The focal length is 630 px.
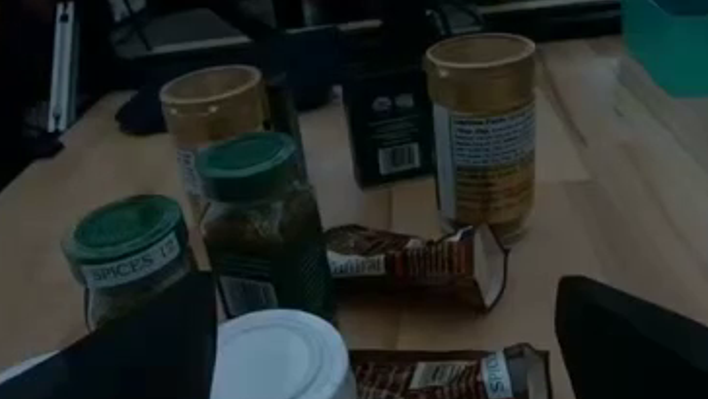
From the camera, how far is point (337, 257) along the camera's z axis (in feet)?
1.177

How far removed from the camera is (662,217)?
37.8 cm

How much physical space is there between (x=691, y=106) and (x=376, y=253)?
323mm

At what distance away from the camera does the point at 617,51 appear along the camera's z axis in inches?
24.89

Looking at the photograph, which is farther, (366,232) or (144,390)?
(366,232)

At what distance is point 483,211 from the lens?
365 millimetres

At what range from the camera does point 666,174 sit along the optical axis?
1.374 feet

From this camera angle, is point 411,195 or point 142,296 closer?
point 142,296

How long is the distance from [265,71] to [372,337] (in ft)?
1.343

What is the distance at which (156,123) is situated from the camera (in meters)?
0.609

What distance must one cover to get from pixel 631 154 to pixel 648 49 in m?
0.180

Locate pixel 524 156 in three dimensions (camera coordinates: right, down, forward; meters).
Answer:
(0.095, -0.024, 0.355)

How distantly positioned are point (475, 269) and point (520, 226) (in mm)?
82

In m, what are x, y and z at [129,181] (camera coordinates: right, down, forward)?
(-0.184, -0.014, 0.513)

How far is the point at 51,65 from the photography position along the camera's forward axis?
0.703 m

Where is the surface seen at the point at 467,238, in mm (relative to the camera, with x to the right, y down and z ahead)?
(56, 19, 316)

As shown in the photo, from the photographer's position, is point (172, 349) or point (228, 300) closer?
point (172, 349)

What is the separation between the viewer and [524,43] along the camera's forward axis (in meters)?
0.345

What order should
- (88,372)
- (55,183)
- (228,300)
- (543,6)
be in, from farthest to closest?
(543,6) → (55,183) → (228,300) → (88,372)

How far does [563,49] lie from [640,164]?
0.260 meters

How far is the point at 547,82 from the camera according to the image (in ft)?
1.914

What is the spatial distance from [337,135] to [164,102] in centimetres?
22.5

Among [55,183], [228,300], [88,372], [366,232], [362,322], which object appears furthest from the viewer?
[55,183]
